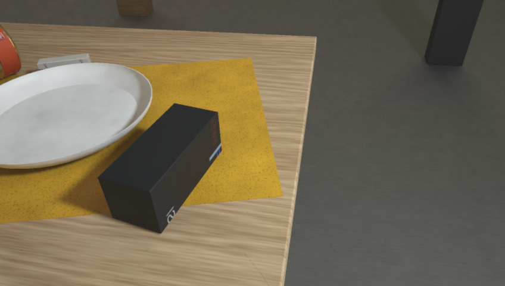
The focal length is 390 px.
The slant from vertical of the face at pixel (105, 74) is 50°.
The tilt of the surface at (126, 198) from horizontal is 90°.
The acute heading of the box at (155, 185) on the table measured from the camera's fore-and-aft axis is 23°.
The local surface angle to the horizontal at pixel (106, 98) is 0°.
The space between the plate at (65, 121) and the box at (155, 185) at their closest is 5 cm.
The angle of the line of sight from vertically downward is 52°.
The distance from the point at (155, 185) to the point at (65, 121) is 24 cm.
